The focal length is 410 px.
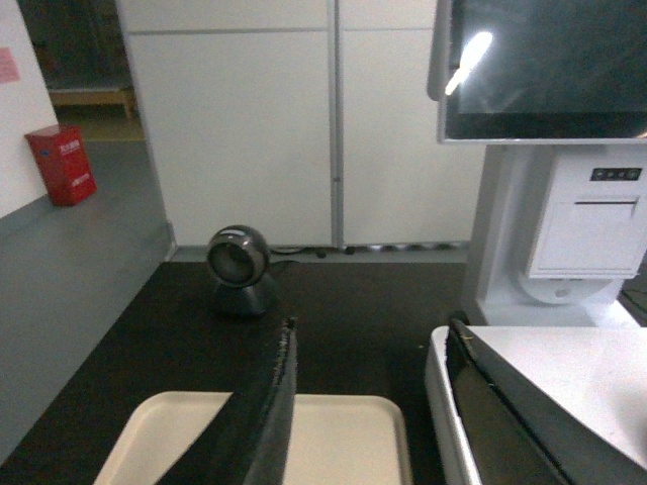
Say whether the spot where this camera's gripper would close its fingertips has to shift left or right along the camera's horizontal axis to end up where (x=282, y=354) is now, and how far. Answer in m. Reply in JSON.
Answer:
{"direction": "left", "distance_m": 0.020}

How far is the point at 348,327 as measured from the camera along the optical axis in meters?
0.59

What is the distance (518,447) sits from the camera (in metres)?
0.07

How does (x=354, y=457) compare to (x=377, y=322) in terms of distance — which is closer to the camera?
(x=354, y=457)

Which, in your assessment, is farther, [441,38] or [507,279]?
[507,279]

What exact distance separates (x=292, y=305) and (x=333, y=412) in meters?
0.22

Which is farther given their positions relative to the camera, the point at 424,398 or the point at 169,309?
the point at 169,309

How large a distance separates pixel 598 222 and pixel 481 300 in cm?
17.1

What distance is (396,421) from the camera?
443mm

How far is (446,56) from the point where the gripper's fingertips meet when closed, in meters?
0.35

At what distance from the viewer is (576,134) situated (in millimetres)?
368

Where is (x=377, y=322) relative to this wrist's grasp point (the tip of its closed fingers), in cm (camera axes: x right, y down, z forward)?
(5.6, 8.1, 49.7)

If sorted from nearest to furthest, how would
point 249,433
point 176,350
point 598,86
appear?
point 249,433 → point 598,86 → point 176,350

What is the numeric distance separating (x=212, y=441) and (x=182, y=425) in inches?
17.31

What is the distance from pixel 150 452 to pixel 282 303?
28.1 centimetres

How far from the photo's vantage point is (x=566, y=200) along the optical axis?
1.381 feet

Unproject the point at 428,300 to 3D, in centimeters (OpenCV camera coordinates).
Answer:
(14.9, 7.6, 64.1)

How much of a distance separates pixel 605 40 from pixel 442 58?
0.457 ft

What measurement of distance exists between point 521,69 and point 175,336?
20.99 inches

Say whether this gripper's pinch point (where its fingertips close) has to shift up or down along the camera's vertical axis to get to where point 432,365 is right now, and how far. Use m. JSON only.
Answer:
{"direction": "down", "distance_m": 0.099}

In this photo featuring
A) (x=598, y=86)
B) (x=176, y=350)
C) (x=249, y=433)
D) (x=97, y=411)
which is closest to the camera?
(x=249, y=433)

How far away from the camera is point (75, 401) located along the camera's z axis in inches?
18.87

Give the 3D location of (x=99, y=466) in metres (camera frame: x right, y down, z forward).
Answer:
(-0.237, 0.217, 0.409)

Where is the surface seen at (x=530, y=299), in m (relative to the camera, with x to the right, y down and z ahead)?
(0.251, 0.061, 0.518)

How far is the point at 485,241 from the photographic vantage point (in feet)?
1.68

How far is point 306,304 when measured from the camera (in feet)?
2.10

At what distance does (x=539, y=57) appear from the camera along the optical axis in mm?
361
